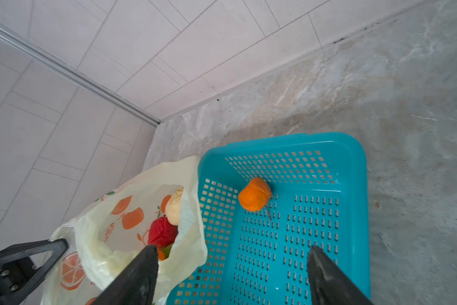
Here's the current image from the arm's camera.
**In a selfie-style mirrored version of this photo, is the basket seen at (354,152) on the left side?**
Yes.

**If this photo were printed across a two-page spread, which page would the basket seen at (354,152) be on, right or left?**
Right.

